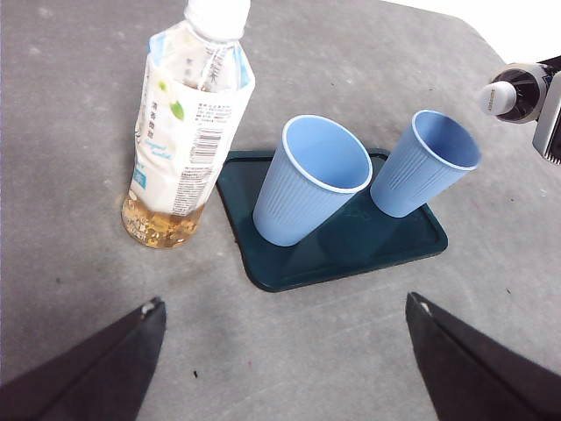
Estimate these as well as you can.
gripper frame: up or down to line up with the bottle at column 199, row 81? up
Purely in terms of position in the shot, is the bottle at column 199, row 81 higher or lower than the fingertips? higher
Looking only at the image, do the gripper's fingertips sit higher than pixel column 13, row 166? no
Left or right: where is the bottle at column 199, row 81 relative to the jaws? left
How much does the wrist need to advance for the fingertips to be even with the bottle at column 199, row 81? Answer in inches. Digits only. 5.3
